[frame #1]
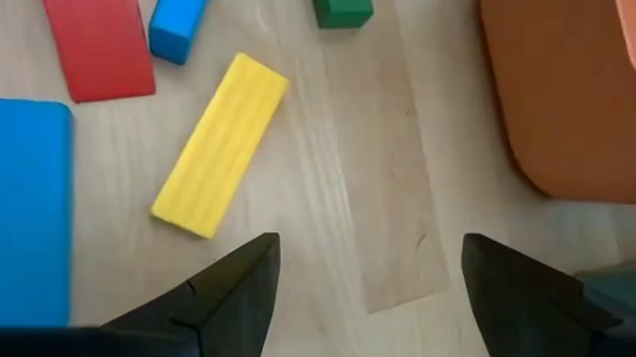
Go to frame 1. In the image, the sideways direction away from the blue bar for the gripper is right.
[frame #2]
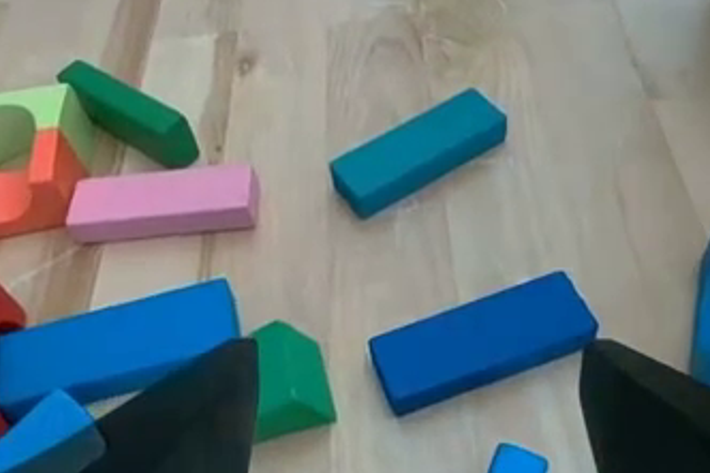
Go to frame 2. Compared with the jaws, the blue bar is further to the right in the image.
